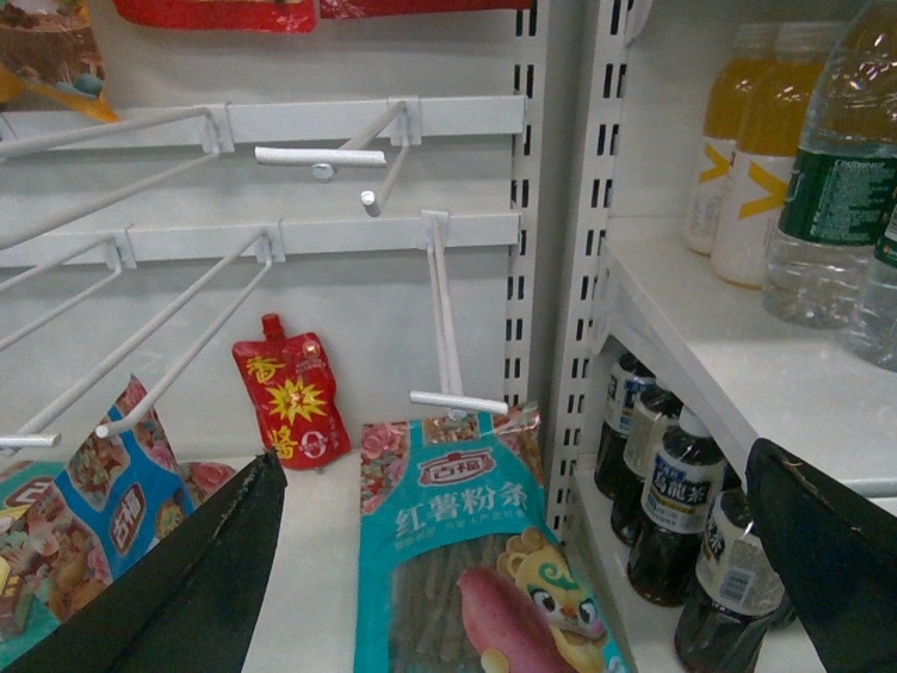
Input: How far is the snack pouch at (x=468, y=588) from the tool's pointing line, up or down, in the wrist camera image (mm)?
Output: down by 309 mm
Input: how far in front of the tool tip is the snack pouch at (x=468, y=588), along the approach
In mm, please.
Output: roughly 207 mm
